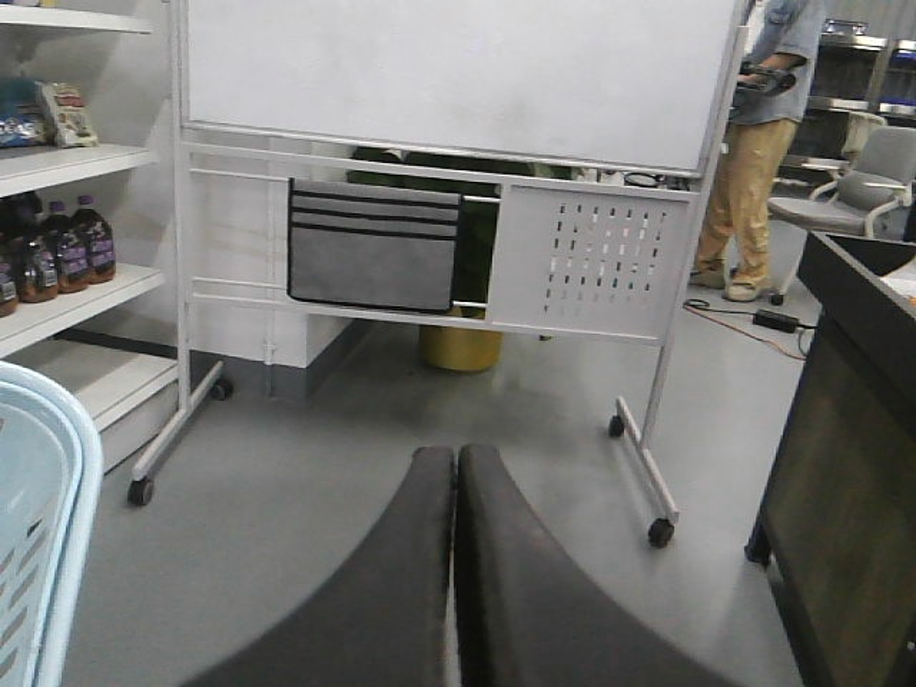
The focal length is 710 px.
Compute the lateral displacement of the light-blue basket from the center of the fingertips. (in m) 0.172 left
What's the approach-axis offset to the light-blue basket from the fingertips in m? 0.169
